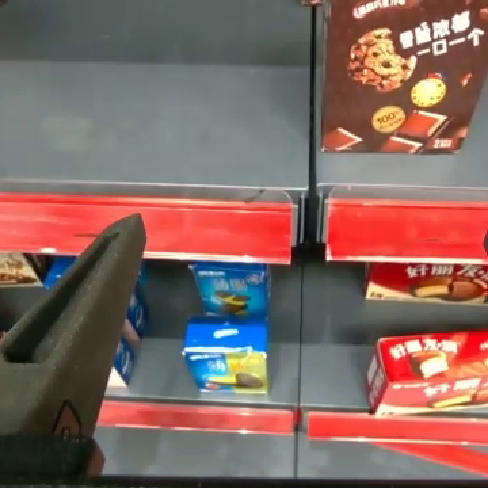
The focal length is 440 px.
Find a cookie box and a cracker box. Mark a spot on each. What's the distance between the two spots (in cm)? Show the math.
Cookie box: pixel (227, 340), depth ≈ 54.2 cm
Cracker box: pixel (456, 370), depth ≈ 53.8 cm
Offset in the image plane ≈ 28.2 cm
Depth offset = 54.2 − 53.8 = 0.4 cm
Distance = √(offset in the image plane² + depth offset²) = √(28.2² + 0.4²) = 28.2 cm
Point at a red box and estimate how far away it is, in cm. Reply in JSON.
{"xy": [449, 283], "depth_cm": 68.6}
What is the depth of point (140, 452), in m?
0.70
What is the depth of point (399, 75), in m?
0.26
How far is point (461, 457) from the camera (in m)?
0.66
